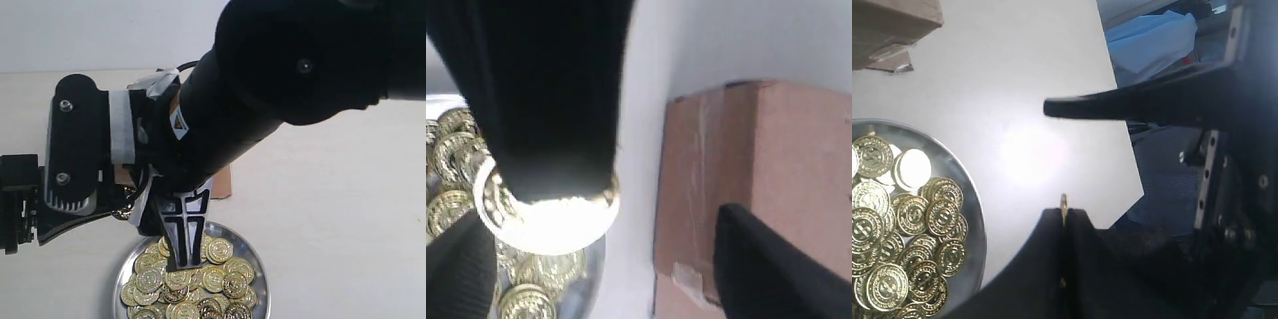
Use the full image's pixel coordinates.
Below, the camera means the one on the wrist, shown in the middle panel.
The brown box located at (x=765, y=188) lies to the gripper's right.
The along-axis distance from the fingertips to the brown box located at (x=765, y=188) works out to 0.106 m.
